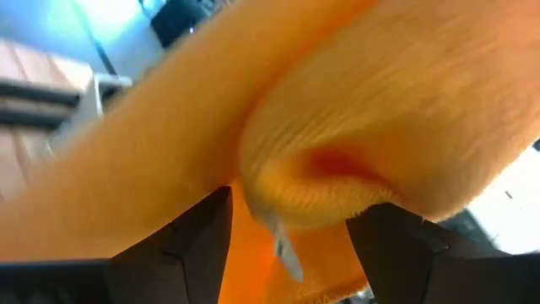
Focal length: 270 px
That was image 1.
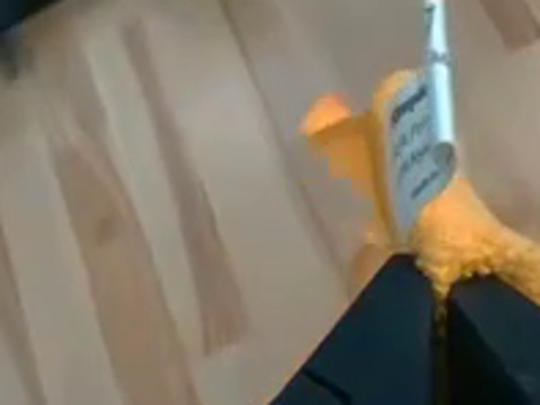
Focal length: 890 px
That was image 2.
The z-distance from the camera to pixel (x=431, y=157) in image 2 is 110 mm.
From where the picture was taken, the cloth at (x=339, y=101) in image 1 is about 78 mm away.
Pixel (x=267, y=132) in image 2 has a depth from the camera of 541 mm.
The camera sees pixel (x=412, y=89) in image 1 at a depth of 75 mm.
